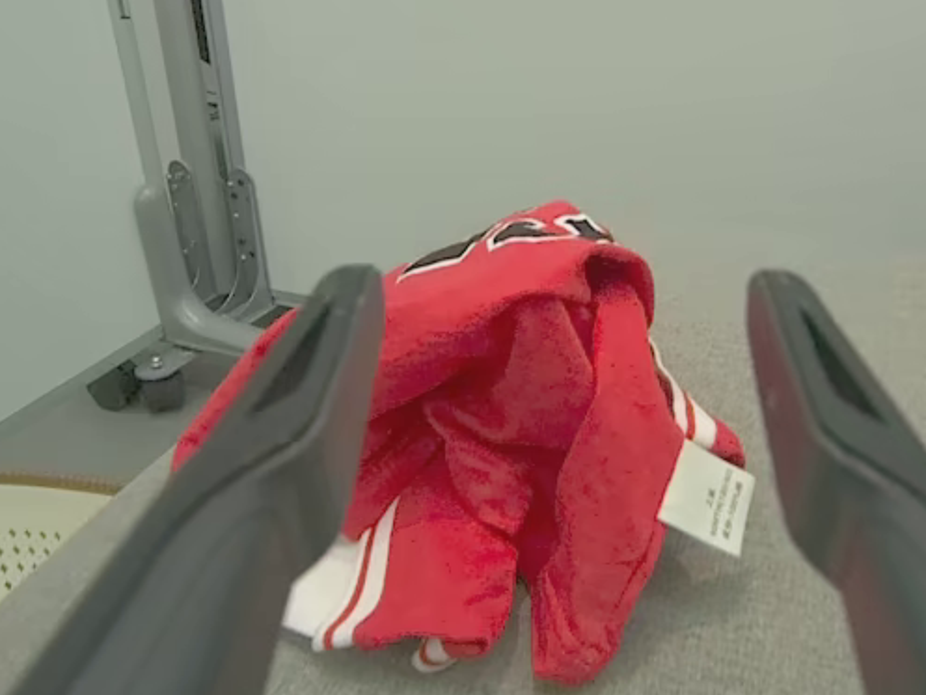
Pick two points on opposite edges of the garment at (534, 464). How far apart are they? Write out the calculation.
True size ≈ 13.3 cm
Endpoints: (478, 653), (605, 230)
Size in the image = √((605 - 478)² + (653 - 230)²) = 442 px
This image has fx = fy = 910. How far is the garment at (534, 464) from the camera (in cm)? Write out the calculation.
Distance from the camera = focal length × true size / size in the image = 910 × 13.3 / 442 = 27.4 cm
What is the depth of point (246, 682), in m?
0.07
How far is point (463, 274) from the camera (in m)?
0.30
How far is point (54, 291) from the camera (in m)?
0.94
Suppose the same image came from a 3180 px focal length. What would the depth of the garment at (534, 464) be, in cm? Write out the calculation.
Distance from the camera = focal length × true size / size in the image = 3180 × 13.3 / 442 = 95.7 cm
